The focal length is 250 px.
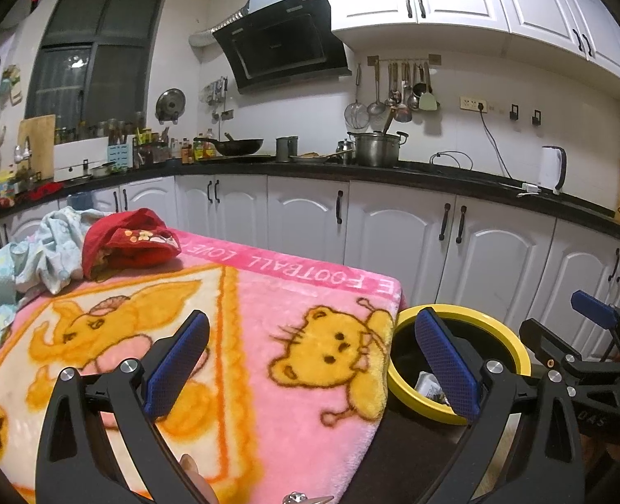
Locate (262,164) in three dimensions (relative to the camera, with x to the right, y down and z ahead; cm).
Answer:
(-21.1, -38.9, 106.7)

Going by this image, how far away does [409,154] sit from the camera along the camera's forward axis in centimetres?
122.8

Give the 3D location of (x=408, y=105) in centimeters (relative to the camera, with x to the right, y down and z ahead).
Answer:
(53.8, -78.8, 113.0)

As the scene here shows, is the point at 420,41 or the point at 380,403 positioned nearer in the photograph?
the point at 380,403

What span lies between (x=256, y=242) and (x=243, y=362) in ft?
3.371

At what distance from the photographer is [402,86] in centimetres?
109.9

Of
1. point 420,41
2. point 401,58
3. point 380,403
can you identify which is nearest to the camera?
point 380,403

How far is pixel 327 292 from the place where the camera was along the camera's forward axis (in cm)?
40.7

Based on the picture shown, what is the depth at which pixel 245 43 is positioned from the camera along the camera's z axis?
1.243m

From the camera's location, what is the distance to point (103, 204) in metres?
1.067

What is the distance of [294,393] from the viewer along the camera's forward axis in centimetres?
21.7

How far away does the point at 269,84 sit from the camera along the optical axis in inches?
57.56

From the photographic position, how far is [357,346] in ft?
0.928

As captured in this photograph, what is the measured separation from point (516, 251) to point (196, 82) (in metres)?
2.662

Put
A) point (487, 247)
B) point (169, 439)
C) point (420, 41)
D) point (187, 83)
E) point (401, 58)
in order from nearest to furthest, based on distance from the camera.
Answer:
point (169, 439) → point (487, 247) → point (420, 41) → point (401, 58) → point (187, 83)

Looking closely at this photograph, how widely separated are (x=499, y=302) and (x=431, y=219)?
40.8cm

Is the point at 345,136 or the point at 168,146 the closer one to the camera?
the point at 345,136

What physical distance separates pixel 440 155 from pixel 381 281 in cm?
95.8

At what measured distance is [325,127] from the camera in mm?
1423

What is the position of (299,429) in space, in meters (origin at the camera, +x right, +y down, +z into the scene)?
(-0.009, 0.152, 0.178)

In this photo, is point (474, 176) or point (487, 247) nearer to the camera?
point (487, 247)

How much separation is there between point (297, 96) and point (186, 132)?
115.0 cm

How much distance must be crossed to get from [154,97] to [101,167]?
0.789 m
